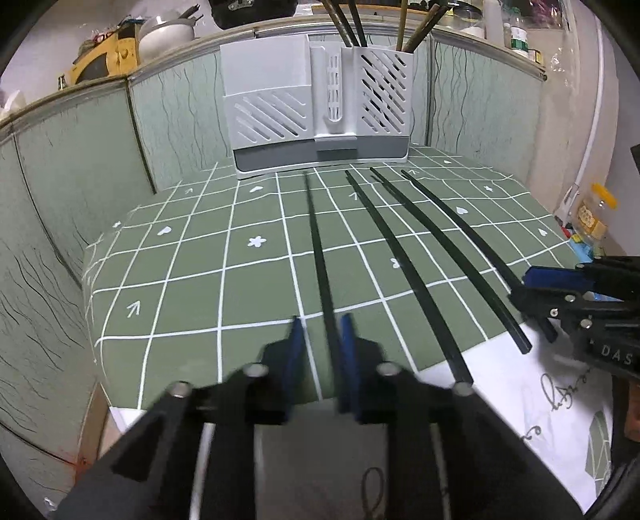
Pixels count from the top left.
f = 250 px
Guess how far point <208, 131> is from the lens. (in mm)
586
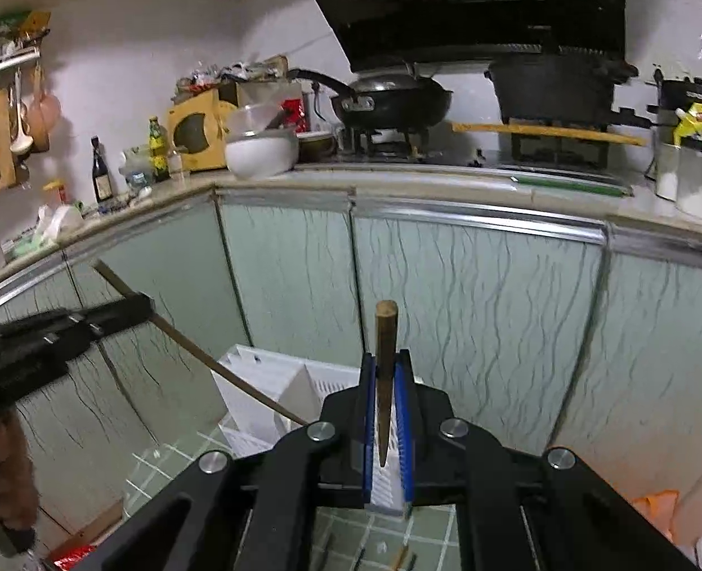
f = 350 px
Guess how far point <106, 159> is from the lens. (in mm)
998
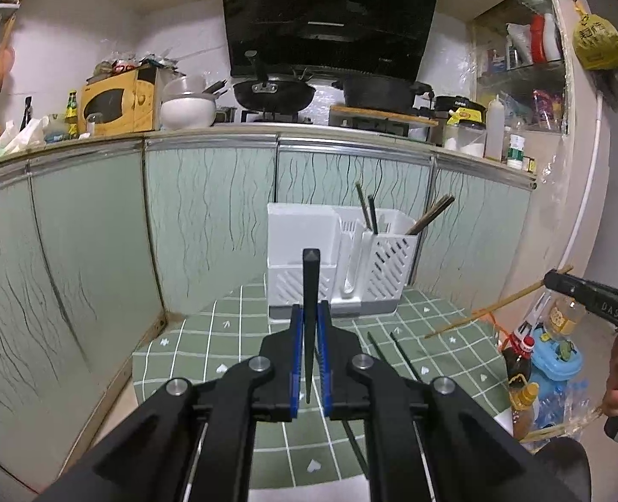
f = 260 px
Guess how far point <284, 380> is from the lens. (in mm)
71
